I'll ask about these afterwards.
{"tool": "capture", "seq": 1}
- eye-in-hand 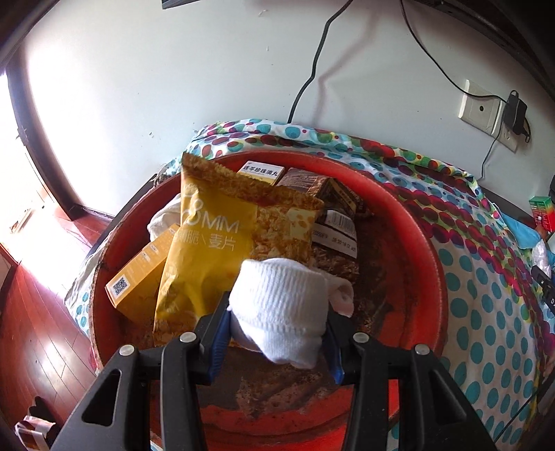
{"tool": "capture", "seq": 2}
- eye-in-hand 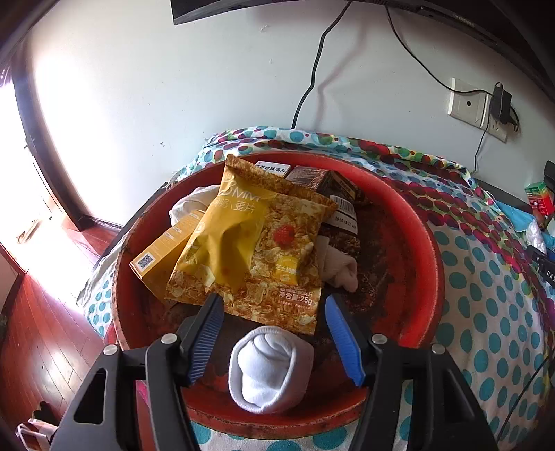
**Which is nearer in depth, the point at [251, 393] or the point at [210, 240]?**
the point at [251, 393]

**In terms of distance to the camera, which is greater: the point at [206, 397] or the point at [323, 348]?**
the point at [323, 348]

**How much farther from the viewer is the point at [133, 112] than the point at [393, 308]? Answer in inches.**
12.3 inches

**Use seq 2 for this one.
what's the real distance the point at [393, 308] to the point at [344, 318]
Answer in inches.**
4.4 inches

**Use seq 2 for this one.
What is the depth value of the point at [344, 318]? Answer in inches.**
3.5 inches

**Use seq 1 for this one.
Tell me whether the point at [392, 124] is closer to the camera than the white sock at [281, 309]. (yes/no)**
no

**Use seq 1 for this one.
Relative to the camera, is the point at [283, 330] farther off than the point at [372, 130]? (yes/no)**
no

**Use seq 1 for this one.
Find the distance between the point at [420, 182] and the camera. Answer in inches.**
11.0 inches

